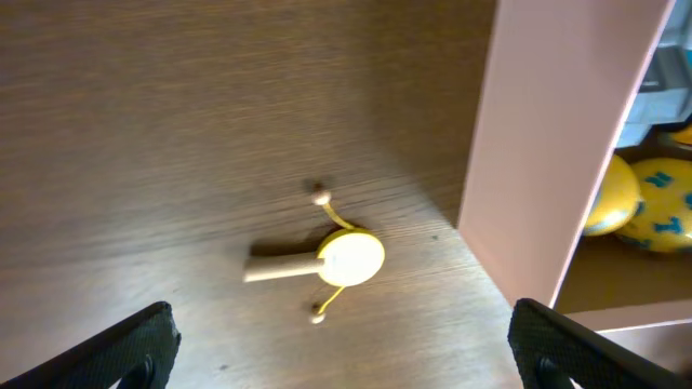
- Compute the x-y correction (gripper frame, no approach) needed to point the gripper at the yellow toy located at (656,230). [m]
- Right by 0.199 meters / down by 0.046 meters
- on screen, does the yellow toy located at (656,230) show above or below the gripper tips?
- Above
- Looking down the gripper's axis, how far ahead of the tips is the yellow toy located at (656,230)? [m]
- 0.120 meters
